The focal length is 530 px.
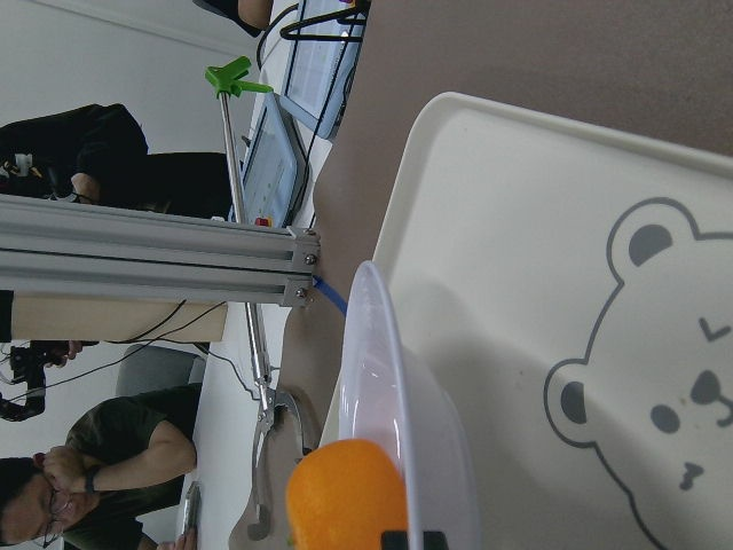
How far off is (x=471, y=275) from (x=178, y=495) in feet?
4.339

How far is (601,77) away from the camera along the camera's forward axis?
8.79 inches

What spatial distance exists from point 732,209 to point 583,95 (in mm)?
86

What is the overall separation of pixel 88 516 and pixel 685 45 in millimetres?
1477

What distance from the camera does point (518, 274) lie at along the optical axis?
0.253m

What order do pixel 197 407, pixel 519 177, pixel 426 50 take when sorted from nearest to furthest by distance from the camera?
pixel 519 177
pixel 426 50
pixel 197 407

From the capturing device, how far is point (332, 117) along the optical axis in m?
0.657

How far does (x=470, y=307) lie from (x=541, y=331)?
51 mm

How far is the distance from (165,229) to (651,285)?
323 mm

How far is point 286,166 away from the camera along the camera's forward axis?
79.1cm

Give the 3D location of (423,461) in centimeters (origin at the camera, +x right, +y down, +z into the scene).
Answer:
(1.7, 5.8, 16.4)

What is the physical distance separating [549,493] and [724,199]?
13.5cm

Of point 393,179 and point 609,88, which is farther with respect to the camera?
point 393,179

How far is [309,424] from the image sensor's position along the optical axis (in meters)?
0.453

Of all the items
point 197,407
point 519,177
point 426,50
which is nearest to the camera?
point 519,177

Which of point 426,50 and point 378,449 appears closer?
point 378,449

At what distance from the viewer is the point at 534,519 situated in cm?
23.2

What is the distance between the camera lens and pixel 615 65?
218 mm

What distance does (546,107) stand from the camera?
24.9 cm

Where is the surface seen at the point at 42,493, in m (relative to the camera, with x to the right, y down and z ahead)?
(-0.701, 0.477, 1.139)

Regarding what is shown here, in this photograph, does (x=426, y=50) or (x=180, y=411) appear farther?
(x=180, y=411)

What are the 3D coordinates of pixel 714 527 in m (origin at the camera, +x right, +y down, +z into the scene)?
(0.111, 0.081, 0.168)

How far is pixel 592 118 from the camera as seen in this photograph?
0.226 meters
